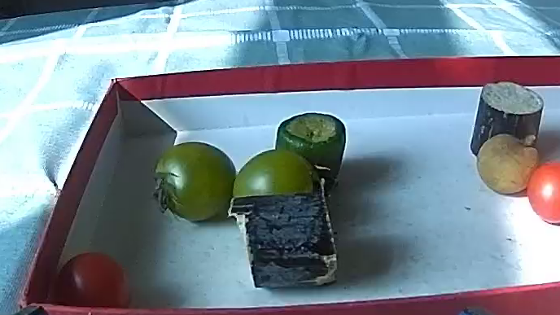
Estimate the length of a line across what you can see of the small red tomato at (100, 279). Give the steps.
Physical size ~ 2.5 cm
Edge pixels: (54, 278), (126, 281)
Size in the image = sqrt((126 - 54)**2 + (281 - 278)**2) = 72 px
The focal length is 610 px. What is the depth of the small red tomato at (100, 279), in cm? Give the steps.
Depth = focal length * physical size / size in the image = 610 * 2.5 / 72 = 21.2 cm
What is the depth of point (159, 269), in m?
0.237
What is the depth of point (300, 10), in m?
0.555
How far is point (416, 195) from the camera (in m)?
0.275
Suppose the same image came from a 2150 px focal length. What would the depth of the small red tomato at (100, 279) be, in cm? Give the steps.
Depth = focal length * physical size / size in the image = 2150 * 2.5 / 72 = 74.7 cm
